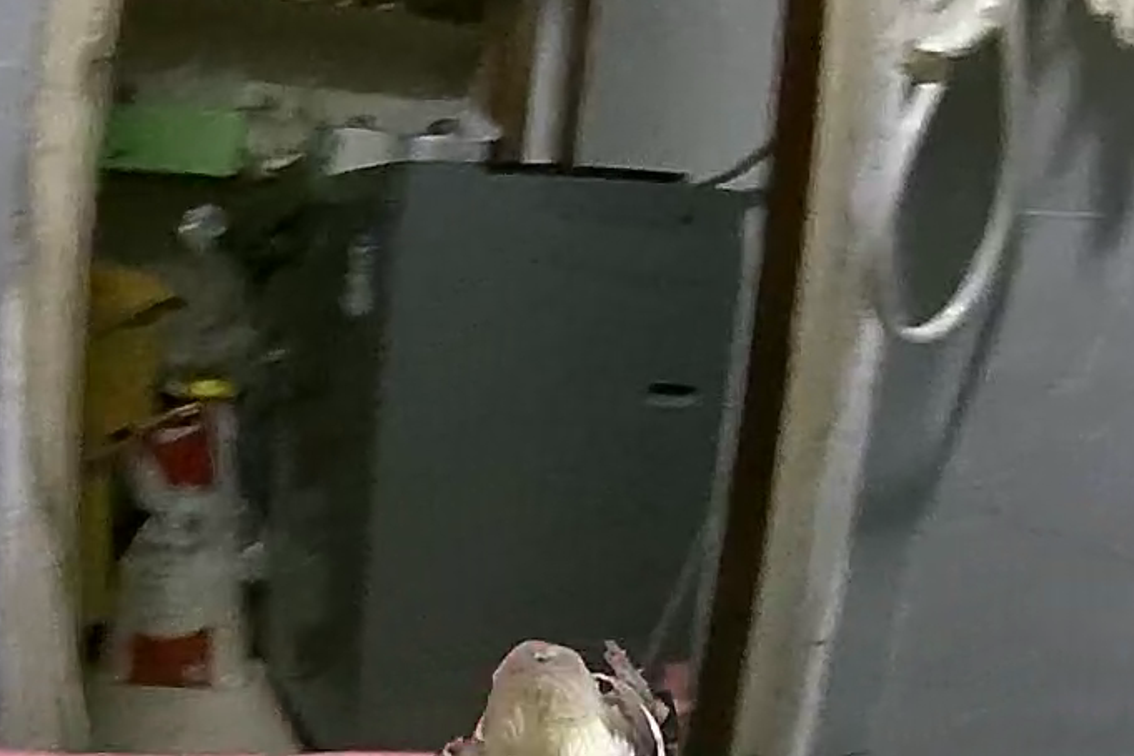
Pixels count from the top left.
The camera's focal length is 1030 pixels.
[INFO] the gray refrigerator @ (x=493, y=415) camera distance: 122.0 centimetres
